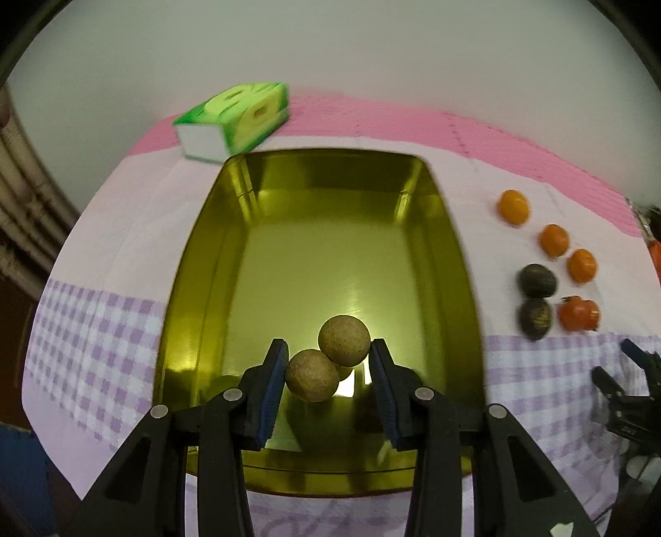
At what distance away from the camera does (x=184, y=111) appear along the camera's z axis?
0.372 meters

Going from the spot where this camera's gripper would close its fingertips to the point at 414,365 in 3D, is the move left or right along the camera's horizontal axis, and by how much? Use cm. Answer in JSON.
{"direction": "right", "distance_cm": 5.8}

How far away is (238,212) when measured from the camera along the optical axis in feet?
0.712

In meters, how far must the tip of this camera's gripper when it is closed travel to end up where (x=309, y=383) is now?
0.032

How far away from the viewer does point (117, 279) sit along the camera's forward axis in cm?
18.7

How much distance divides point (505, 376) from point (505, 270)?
9.8 cm

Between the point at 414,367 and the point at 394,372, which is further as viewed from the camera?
the point at 414,367

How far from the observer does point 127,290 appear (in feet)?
0.594

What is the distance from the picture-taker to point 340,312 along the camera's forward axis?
0.176 meters

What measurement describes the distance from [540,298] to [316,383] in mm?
200

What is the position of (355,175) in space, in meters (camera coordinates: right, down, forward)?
(0.024, -0.096, 0.217)

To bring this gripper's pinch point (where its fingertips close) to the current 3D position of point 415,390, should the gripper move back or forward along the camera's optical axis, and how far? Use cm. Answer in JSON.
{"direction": "back", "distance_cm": 5.1}

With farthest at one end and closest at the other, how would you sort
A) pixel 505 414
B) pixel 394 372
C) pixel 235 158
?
pixel 235 158
pixel 394 372
pixel 505 414

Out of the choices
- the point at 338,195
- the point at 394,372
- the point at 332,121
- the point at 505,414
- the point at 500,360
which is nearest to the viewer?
the point at 505,414

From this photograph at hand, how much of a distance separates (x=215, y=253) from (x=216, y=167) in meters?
0.144

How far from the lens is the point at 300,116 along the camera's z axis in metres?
0.325

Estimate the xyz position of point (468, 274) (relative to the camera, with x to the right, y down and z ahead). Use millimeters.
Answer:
(82, -4, 135)

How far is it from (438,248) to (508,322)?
0.290ft

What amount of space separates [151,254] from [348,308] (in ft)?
0.620

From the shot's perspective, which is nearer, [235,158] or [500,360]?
[500,360]

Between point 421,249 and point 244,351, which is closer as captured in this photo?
point 244,351

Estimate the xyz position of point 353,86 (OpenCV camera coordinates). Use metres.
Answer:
(0.041, -0.328, 0.339)

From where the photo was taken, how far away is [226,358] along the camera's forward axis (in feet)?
0.519

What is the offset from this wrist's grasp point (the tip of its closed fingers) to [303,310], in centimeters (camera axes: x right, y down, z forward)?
(-1.7, -1.4, 4.6)

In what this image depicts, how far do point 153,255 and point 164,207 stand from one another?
68mm

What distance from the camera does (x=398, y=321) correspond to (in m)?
0.173

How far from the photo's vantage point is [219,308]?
0.575ft
